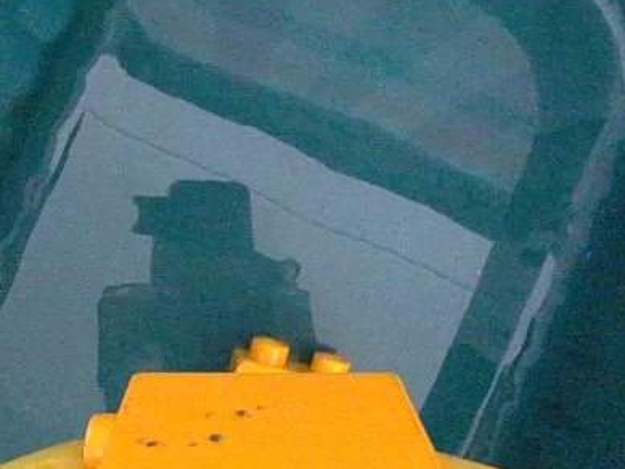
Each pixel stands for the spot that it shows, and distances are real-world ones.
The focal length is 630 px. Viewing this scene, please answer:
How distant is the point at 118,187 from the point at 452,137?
88mm

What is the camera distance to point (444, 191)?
0.17 meters

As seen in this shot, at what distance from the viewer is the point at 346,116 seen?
16.6 cm

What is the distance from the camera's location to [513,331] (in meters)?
0.17

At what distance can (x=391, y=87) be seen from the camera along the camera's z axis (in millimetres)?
168

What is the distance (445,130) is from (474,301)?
46 millimetres

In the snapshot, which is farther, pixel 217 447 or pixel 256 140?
pixel 256 140

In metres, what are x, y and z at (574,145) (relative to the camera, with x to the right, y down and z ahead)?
(0.070, -0.024, 0.177)

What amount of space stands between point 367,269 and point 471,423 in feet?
0.17

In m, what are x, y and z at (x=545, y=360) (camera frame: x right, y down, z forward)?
(0.060, 0.033, 0.169)

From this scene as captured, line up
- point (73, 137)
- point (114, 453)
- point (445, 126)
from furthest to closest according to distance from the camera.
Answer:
point (445, 126) > point (73, 137) > point (114, 453)

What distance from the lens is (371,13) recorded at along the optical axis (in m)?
0.17

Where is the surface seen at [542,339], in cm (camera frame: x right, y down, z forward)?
(6.0, 2.8, 17.1)

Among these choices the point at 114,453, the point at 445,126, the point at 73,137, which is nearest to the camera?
the point at 114,453

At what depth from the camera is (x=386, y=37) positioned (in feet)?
0.55

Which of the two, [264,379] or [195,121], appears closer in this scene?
[264,379]

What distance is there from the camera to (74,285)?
0.15 meters

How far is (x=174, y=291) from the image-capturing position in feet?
0.52

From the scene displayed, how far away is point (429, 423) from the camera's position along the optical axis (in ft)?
0.56

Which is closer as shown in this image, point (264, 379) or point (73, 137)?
point (264, 379)

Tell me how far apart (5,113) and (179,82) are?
0.05 m

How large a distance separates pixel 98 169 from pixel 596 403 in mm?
131

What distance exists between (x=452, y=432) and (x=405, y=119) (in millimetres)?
84
